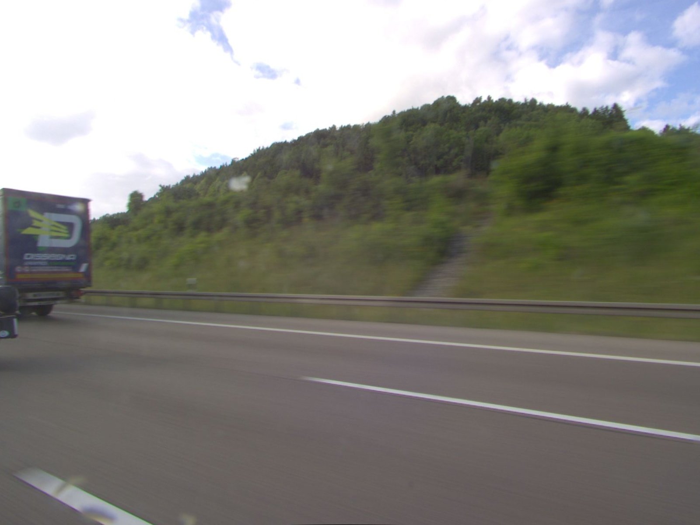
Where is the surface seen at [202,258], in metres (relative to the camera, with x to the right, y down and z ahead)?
(-10.35, -0.28, 29.98)

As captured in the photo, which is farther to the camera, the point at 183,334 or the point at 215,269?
the point at 215,269

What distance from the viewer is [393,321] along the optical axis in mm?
13393

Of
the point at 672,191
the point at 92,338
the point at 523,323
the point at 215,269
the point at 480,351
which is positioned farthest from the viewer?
the point at 215,269

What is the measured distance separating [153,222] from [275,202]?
15.6 metres

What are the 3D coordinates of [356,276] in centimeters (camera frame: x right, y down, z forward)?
(30, 67, 2087)

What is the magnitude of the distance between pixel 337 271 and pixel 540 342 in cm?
1342

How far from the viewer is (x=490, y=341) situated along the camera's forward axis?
9.50 m

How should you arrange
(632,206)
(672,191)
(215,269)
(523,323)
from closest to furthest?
(523,323) < (672,191) < (632,206) < (215,269)

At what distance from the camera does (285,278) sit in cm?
2216

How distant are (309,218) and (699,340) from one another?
2430 cm

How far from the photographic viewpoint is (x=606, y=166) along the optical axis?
72.3ft

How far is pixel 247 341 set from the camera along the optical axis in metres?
9.60

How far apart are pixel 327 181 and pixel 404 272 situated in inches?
552

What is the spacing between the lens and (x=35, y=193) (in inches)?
501

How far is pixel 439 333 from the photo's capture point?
35.6 feet

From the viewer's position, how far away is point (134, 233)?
125 feet

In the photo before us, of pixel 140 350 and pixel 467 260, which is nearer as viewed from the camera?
pixel 140 350

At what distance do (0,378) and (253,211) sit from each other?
92.7 feet

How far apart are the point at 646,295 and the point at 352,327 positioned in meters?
9.78

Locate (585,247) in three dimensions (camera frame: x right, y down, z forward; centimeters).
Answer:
(972, -60, 1793)

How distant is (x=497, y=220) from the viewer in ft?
75.8
